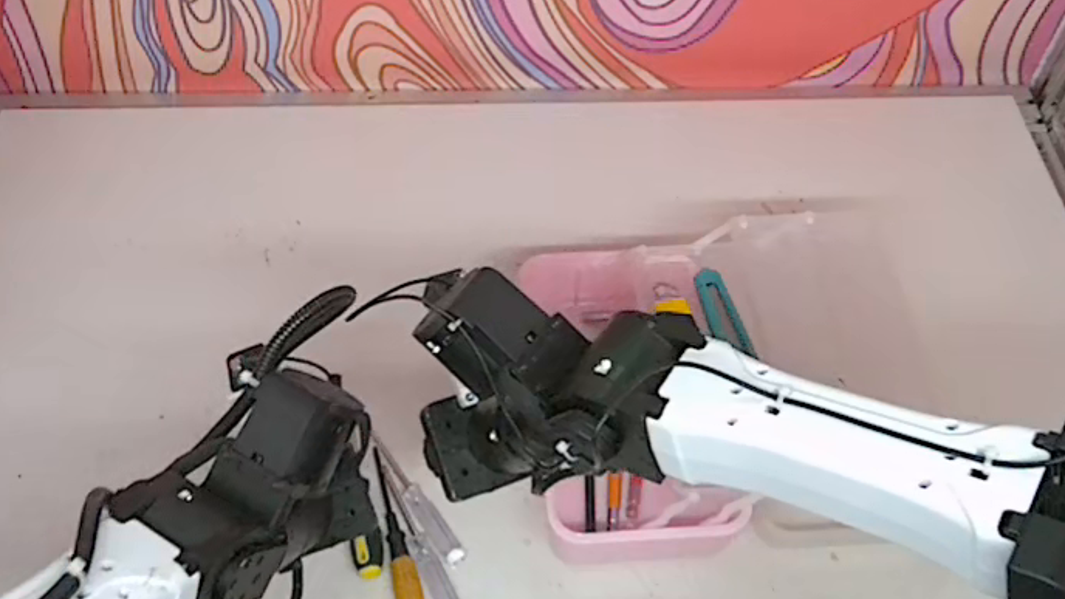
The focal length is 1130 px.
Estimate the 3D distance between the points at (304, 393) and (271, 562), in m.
0.10
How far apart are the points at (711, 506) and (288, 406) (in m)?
0.36
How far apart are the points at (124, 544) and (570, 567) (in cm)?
42.6
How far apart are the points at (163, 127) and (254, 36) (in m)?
0.16
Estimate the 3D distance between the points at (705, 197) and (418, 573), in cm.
48.8
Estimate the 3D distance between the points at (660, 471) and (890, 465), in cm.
12.7
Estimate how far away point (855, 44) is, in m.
1.25
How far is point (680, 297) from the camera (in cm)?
97.3
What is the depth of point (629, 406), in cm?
57.9
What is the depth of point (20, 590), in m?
0.53
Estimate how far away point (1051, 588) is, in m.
0.45
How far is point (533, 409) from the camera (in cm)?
63.3
